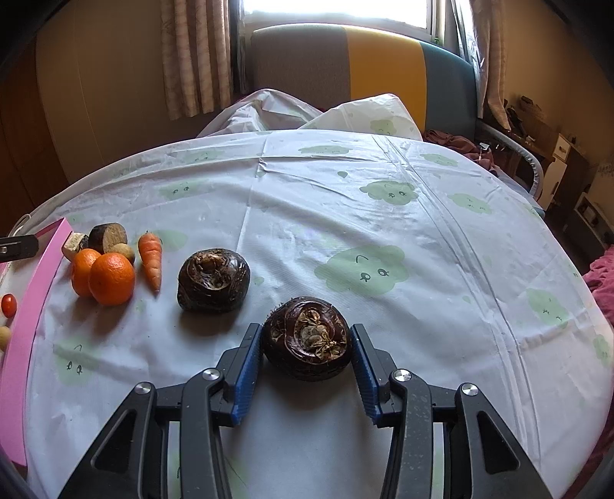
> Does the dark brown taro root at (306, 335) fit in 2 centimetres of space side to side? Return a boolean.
False
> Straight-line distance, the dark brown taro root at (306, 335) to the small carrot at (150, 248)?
About 14.0 centimetres
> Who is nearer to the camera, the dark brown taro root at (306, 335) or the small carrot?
The dark brown taro root
